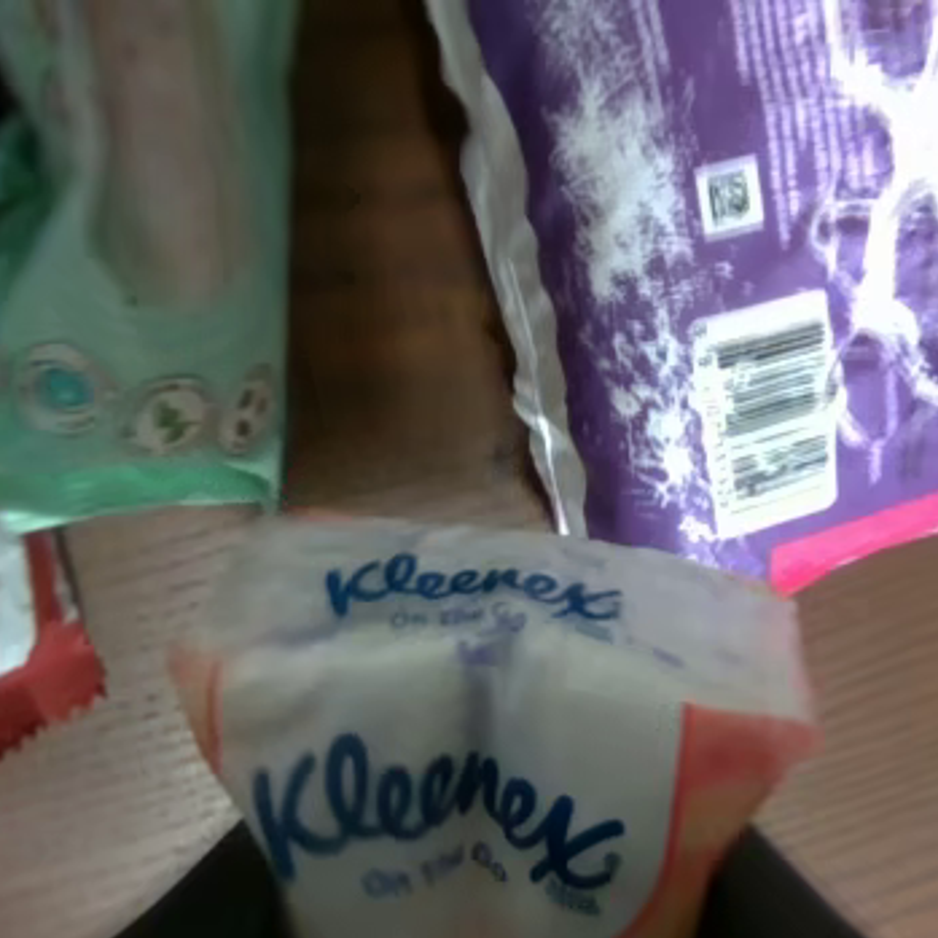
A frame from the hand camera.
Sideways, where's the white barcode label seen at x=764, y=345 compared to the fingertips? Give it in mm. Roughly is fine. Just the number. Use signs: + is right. 38
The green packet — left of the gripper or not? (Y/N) Y
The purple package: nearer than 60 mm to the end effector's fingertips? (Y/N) N
